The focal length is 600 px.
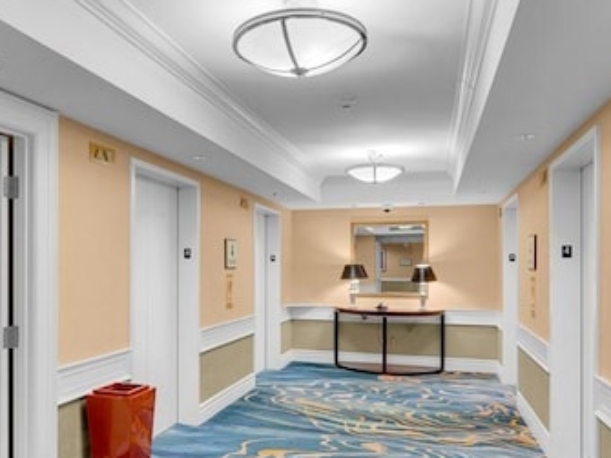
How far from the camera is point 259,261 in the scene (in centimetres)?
802

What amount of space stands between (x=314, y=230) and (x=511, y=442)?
15.3ft

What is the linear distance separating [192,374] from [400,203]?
4302 mm

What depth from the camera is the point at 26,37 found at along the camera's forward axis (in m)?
2.31

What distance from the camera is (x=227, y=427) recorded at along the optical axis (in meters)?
5.15

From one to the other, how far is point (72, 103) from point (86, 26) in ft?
1.87

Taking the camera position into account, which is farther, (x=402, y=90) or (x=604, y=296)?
(x=402, y=90)

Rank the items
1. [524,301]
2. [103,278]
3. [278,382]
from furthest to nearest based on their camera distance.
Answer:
[278,382] > [524,301] > [103,278]

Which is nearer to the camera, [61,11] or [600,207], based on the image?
[61,11]

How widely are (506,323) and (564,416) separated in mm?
3244

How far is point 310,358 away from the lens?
8740 mm

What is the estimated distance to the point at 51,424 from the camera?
10.1 ft

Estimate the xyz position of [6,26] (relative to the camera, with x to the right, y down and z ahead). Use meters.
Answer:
(-1.11, -0.74, 2.21)

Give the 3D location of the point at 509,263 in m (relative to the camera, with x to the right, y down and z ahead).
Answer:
(2.40, 0.44, 7.32)

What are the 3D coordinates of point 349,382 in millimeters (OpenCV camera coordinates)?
(526, 1897, 7260)

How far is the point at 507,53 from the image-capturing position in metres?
2.58

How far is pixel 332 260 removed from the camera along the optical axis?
29.1 feet

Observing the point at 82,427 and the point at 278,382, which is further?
the point at 278,382

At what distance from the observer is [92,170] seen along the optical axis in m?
3.66

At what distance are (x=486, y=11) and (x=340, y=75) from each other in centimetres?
126

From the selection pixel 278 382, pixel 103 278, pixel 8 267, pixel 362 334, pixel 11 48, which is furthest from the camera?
pixel 362 334

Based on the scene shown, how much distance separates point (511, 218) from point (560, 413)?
136 inches

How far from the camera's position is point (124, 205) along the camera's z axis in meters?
4.03
